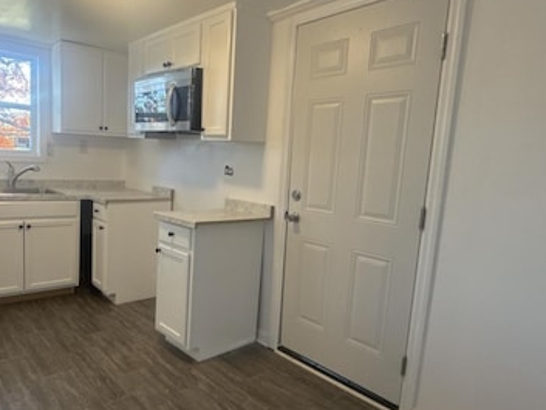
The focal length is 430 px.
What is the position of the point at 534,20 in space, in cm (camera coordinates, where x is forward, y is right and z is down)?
(186, 96, -69)

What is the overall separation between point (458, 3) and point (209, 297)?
75.7 inches

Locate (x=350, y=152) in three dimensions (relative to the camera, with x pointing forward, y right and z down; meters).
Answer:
(2.45, 0.39, -0.28)

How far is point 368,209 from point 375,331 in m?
0.65

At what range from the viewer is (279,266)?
2811 mm

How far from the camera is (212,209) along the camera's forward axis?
3.14 metres

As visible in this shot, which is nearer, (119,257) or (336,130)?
(336,130)

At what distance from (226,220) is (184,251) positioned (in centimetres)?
31

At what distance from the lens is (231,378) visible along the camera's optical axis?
2398 millimetres

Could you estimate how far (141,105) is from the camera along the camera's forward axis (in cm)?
321

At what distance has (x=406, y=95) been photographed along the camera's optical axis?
2234mm

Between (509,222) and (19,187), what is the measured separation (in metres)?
3.52

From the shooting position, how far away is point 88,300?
329 centimetres

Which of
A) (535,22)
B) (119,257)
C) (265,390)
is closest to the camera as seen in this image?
(535,22)

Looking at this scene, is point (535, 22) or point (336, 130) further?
point (336, 130)

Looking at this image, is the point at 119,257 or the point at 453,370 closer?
the point at 453,370

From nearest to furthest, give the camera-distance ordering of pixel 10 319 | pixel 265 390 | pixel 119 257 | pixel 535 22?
pixel 535 22 → pixel 265 390 → pixel 10 319 → pixel 119 257

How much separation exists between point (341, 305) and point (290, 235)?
0.53 metres

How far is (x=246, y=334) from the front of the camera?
286 centimetres

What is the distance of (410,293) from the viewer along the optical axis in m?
2.24

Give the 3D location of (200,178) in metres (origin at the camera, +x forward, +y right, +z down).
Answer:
(3.35, -0.60, -0.20)

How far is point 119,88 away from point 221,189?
148cm

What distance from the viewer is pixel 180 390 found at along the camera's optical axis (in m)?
2.19
